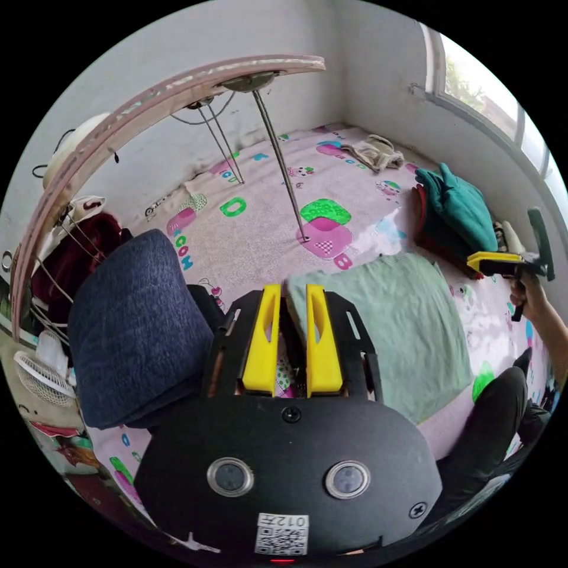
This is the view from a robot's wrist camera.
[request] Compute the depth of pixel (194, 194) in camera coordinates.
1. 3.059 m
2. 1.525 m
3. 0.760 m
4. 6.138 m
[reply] 3
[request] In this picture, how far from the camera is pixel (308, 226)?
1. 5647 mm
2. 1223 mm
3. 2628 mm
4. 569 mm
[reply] 4
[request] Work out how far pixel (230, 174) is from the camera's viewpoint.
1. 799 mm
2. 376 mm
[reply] 1
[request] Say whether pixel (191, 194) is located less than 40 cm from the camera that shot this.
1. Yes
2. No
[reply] 2
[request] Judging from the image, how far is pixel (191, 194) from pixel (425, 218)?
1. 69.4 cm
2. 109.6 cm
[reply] 2
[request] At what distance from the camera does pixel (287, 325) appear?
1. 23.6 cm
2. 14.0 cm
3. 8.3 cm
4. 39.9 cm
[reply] 4
